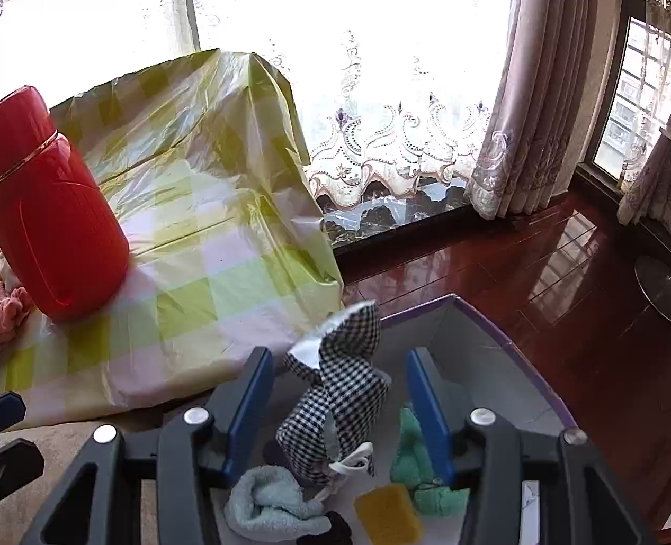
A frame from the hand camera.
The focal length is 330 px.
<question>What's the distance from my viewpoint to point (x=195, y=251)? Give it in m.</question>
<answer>approximately 0.323 m</answer>
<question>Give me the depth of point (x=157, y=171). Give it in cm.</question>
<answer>approximately 45.1 cm</answer>
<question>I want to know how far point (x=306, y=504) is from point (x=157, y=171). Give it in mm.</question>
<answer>approximately 499 mm</answer>
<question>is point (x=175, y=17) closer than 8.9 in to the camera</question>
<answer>no</answer>
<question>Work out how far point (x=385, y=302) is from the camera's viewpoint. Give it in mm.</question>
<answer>approximately 1084 mm</answer>
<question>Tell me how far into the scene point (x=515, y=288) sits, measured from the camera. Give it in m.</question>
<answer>approximately 1.090 m</answer>
